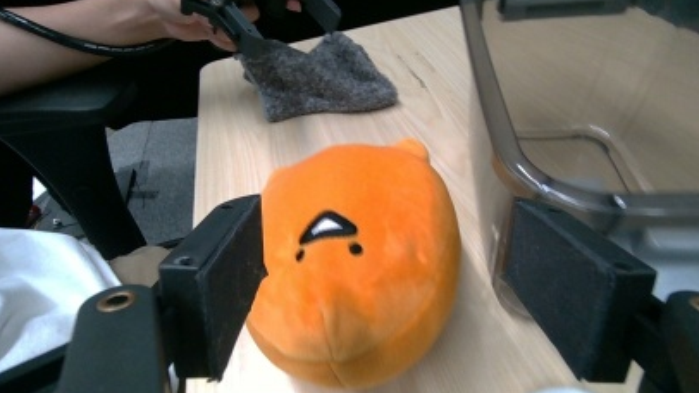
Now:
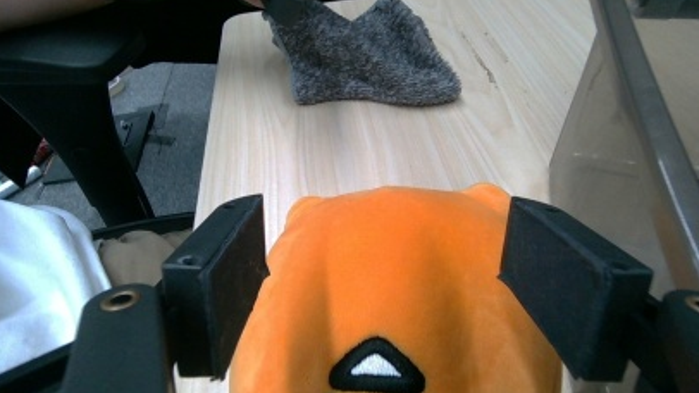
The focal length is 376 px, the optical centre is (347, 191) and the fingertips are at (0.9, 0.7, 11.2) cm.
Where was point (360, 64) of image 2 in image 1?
[315, 83]
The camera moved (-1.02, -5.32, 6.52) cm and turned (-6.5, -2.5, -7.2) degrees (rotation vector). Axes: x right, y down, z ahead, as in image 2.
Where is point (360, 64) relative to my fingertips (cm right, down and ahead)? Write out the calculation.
Same point in image 1: (315, 83)
Lens distortion: small
Corrected for the turn = (315, 83) rotated by (6.5, 2.5, 7.2) degrees = (348, 33)
Shift in y = 33 - 64 = -31 px
Pixels from centre = 33 - 191 = -158 px
Depth = (focal length · move down - pixels from centre · move ahead) / shift = (376 · (-5.32) - (-158) · 6.52) / (-31) = (-2000.32 - (-1030.16)) / (-31) = -970.16 / (-31) = 31.3 cm
Right of the camera = (x - centre x) · depth / focal length = (360 - 347) · 31.3 / 376 = 1.1 cm
Down from the camera = (y - centre y) · depth / focal length = (64 - 191) · 31.3 / 376 = -10.6 cm
From the fingertips = (right, down, depth) - fingertips = (1.1, -10.6, 31.3) - (0.9, 0.7, 11.2) = (0.2, -11.3, 20.1) cm
Between the fingers? no
